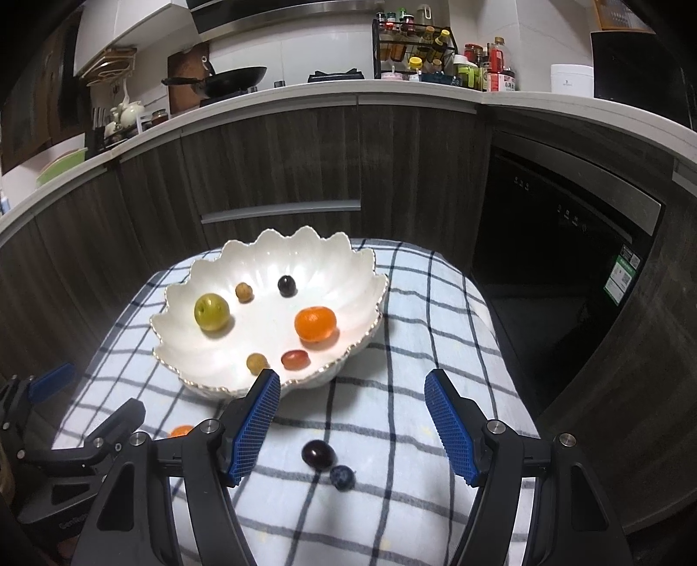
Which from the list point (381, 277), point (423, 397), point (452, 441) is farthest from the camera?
point (381, 277)

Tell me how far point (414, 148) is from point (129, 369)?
2.816 ft

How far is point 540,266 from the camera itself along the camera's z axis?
1.613 ft

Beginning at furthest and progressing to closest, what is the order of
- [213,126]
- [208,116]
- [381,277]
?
1. [213,126]
2. [208,116]
3. [381,277]

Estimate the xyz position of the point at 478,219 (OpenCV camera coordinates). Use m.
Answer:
(0.441, -0.283, 0.842)

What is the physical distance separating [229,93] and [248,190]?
0.467 meters

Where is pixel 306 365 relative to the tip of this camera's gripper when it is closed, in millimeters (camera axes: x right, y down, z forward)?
(-50, 32, 147)

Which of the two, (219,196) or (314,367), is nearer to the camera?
(314,367)

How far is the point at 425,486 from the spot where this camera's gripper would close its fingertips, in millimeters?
138

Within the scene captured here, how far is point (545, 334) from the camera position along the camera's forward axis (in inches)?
18.95

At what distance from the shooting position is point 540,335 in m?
0.505

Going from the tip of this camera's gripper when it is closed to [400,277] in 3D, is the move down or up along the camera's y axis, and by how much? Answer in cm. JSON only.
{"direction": "up", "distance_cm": 7.0}

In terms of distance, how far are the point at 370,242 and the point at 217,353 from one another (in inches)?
12.61

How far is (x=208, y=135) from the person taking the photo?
2.143 feet

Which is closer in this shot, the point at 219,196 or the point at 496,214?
the point at 496,214

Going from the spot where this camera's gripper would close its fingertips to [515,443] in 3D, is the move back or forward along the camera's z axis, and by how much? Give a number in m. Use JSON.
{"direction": "back", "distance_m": 0.067}

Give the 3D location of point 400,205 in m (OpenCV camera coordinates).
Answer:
(0.158, -0.307, 0.826)

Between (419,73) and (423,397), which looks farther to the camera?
(419,73)

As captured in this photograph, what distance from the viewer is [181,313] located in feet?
1.000

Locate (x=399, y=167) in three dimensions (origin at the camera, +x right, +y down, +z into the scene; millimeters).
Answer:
(143, -405, 743)

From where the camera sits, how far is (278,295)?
37.4 cm

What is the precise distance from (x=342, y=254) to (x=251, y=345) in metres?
0.171

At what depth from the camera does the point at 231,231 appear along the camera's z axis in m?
0.888

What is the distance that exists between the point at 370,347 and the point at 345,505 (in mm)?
175

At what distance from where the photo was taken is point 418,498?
0.553ft

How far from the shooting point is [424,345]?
0.294 m

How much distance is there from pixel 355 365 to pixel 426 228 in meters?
0.713
